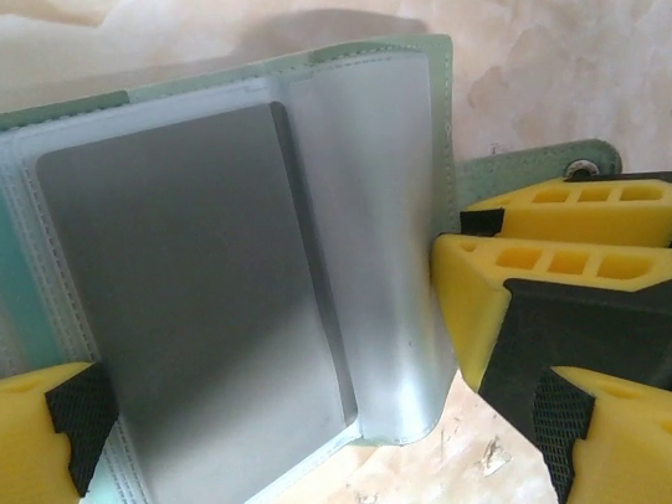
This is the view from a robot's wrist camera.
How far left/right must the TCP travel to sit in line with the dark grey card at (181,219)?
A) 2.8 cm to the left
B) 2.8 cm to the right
A)
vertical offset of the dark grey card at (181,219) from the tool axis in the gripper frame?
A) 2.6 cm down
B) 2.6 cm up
B)
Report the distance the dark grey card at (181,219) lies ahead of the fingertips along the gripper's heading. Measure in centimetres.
2.0 cm
